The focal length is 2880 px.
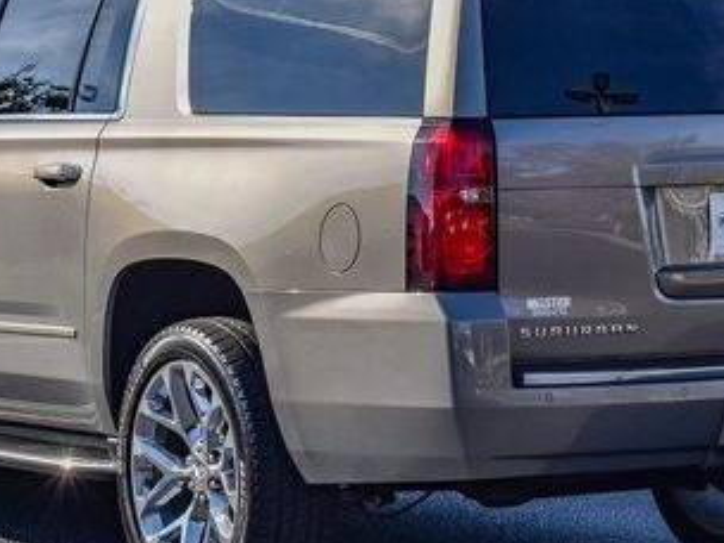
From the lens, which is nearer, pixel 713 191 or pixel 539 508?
pixel 713 191

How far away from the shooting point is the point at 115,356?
8419 mm

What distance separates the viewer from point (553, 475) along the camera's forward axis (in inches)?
292

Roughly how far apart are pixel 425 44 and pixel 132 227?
1.13 metres

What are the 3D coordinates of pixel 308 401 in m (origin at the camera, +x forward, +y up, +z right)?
(7.56, -0.34, -0.14)

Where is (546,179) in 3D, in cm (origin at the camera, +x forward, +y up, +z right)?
(734, 23, 47)

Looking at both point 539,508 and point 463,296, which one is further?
point 539,508

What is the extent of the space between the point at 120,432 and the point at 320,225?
115cm

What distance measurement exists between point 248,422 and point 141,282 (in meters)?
0.77

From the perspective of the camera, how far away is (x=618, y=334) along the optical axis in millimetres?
7404

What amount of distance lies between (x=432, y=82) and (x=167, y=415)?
1365 millimetres

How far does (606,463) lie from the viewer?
24.3 ft

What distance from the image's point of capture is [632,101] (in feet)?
24.8

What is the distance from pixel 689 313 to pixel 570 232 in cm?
40

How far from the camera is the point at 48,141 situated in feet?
28.2

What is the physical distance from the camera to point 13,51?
9052 millimetres

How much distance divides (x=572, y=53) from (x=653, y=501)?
2901mm

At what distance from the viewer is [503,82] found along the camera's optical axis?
7449mm

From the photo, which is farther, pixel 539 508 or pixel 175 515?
pixel 539 508

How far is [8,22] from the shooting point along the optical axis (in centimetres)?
913

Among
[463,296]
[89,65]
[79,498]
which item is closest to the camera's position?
[463,296]

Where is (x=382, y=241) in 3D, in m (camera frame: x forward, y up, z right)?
(7.39, 0.08, 0.05)

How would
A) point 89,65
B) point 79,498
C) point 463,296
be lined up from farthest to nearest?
1. point 79,498
2. point 89,65
3. point 463,296
